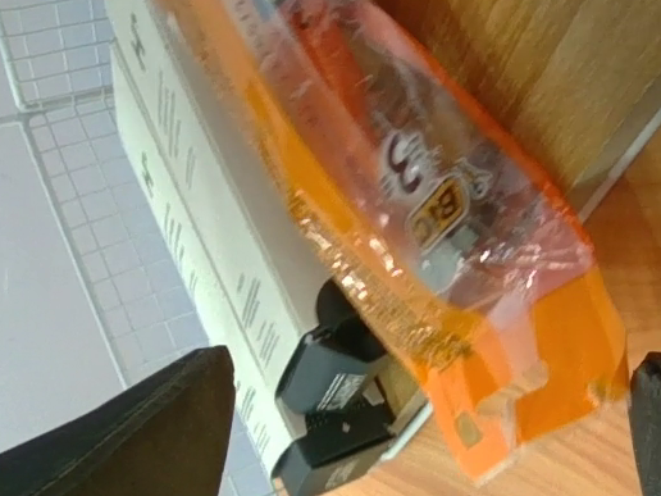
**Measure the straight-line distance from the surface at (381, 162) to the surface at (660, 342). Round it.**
7 cm

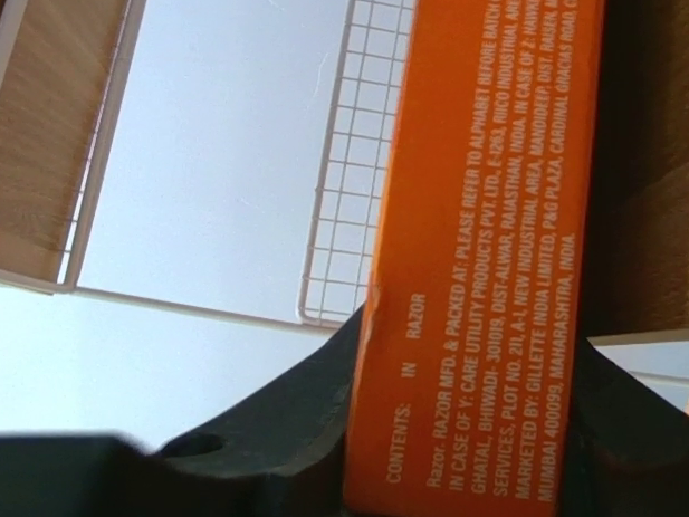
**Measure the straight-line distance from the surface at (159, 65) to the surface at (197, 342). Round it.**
24 cm

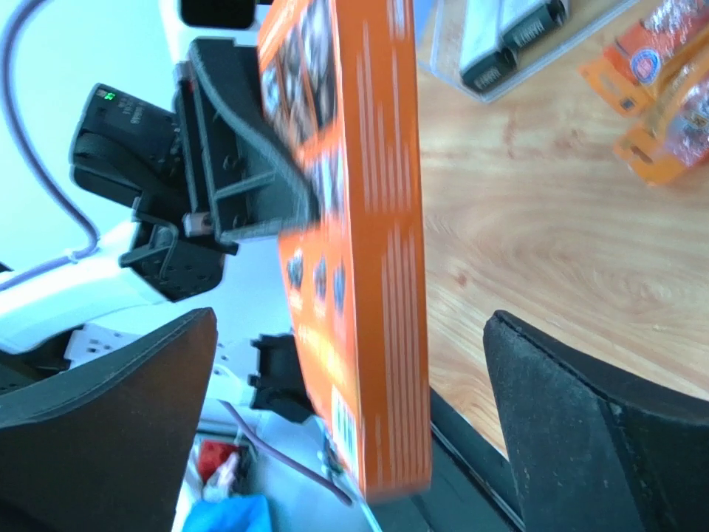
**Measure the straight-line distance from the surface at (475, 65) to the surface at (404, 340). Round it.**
46 cm

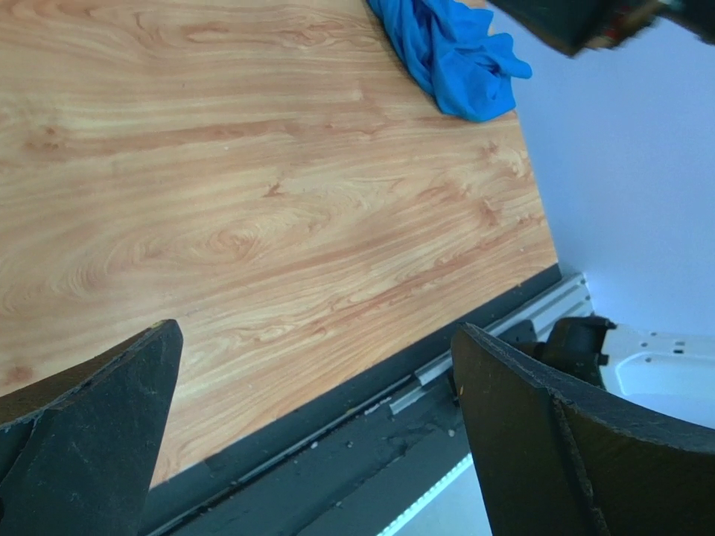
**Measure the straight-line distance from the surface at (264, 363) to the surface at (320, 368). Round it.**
6 cm

